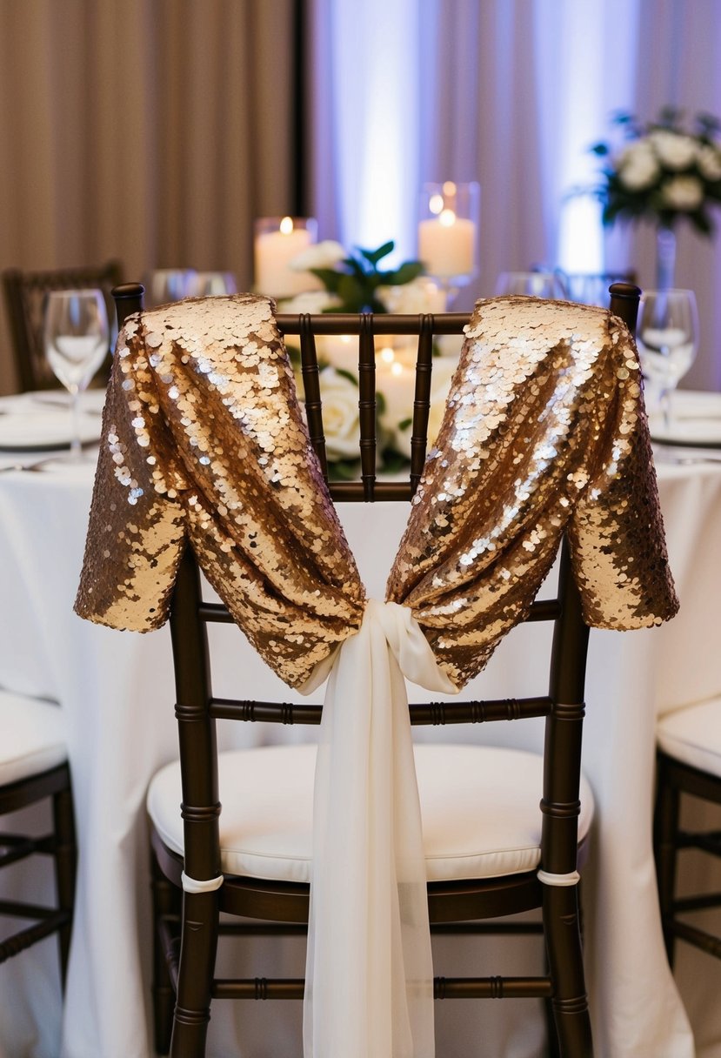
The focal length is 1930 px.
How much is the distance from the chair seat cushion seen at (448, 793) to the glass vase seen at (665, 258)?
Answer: Approximately 159 cm
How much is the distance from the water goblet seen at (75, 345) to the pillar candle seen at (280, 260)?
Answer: Approximately 52 cm
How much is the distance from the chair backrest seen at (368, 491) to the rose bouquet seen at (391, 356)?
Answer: Approximately 37 cm
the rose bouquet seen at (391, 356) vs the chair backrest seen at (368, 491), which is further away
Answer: The rose bouquet
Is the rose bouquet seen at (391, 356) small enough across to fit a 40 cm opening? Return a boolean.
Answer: True
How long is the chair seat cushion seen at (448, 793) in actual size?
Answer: Approximately 43 cm
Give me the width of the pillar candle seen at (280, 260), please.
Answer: Approximately 9 cm
